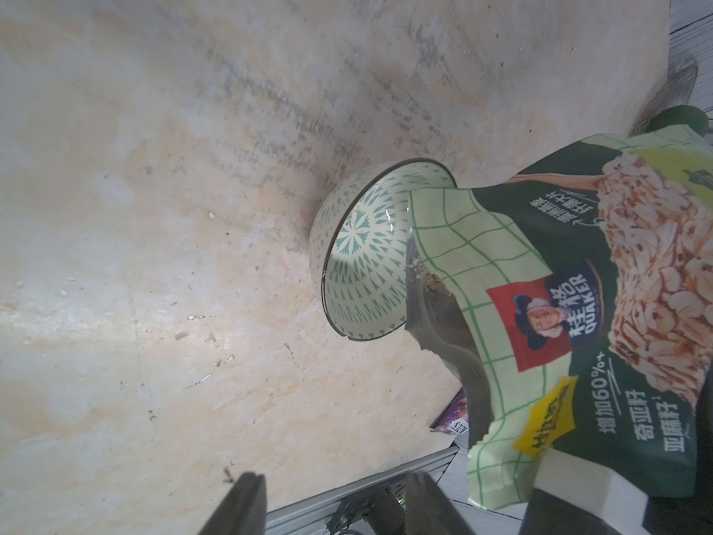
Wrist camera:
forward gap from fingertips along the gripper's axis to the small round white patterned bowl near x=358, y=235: 17.5 centimetres.
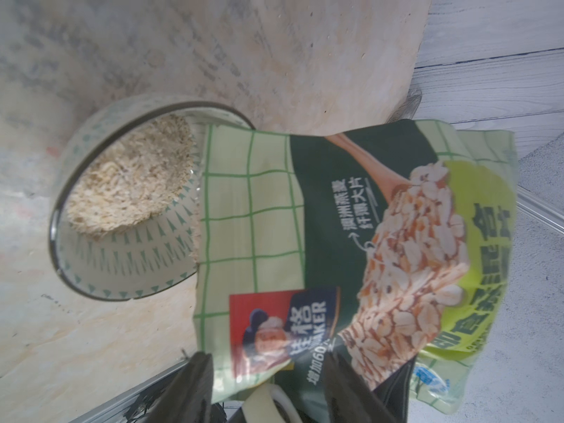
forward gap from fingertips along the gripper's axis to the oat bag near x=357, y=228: 3.2 centimetres.
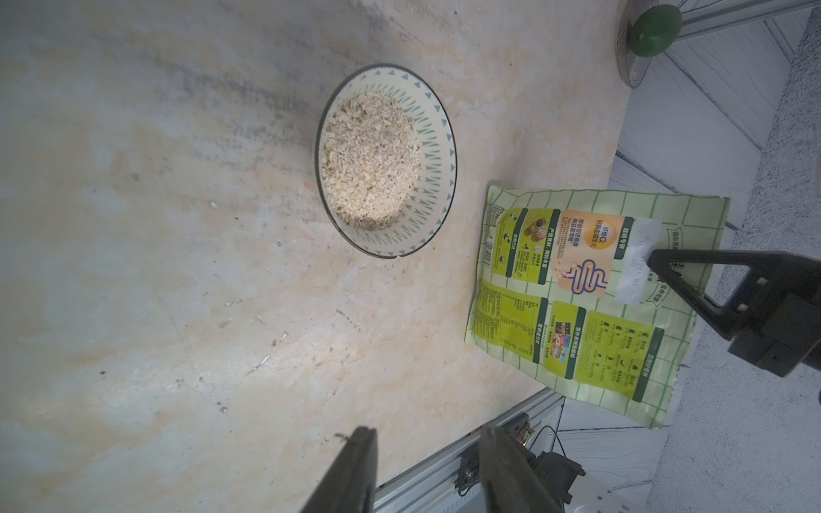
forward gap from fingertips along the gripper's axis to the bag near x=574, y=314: 17.7 centimetres.
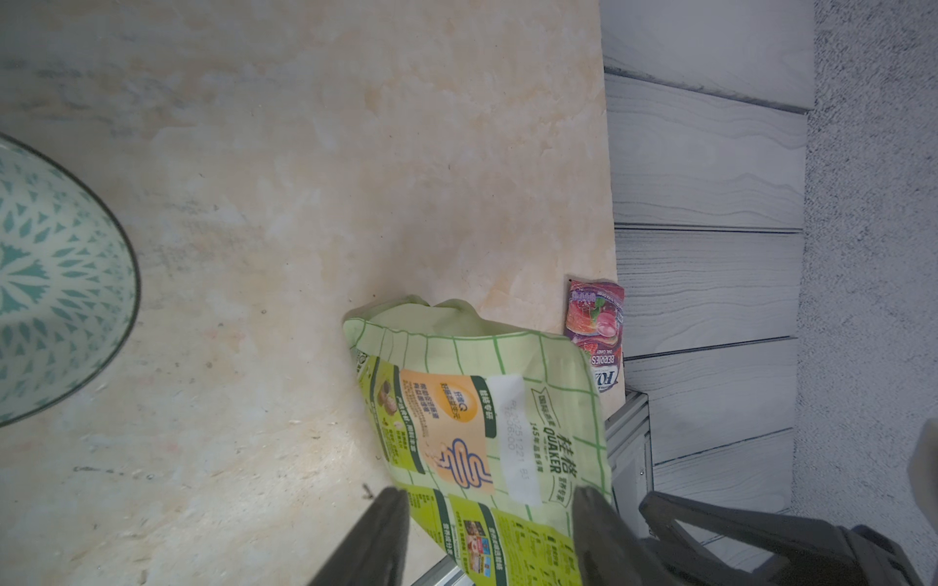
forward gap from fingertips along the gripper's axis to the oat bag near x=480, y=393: 6.3 centimetres.
